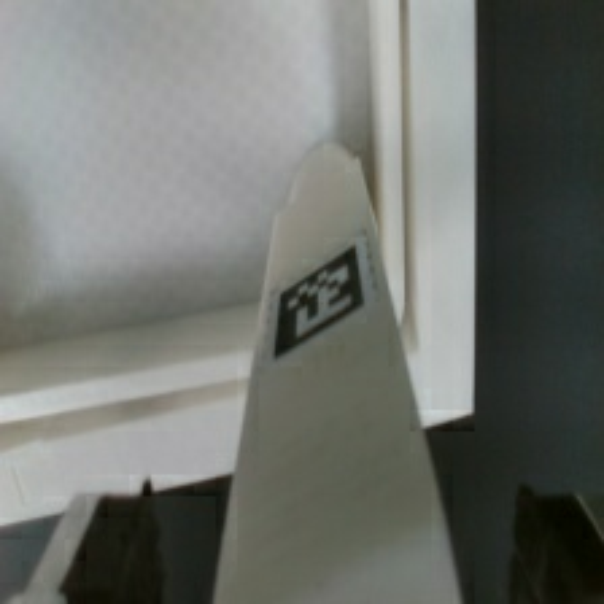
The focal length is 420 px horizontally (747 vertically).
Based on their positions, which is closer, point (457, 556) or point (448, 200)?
point (448, 200)

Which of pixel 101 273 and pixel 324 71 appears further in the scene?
pixel 101 273

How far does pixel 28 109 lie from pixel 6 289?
0.159 feet

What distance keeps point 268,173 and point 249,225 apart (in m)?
0.015

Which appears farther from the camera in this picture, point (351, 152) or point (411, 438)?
point (351, 152)

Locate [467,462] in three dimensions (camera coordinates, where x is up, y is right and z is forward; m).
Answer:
(-0.044, 0.077, 0.204)

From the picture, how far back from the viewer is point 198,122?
16.8 cm

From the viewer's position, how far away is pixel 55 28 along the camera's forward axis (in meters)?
0.160

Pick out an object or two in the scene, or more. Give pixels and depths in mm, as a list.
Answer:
- tagged leg (330, 324): 88 mm

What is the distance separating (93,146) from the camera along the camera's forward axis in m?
0.170

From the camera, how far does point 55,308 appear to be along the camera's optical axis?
18.7 centimetres

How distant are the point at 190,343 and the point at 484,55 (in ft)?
0.431

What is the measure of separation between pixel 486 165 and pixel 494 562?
11.8 centimetres

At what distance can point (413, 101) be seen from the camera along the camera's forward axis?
13.7 cm

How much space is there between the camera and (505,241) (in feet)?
0.585

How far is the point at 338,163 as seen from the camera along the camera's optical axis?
0.514ft

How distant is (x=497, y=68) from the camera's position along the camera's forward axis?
16.2 cm

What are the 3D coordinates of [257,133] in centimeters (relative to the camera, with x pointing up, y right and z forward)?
(3.6, -1.9, 16.8)
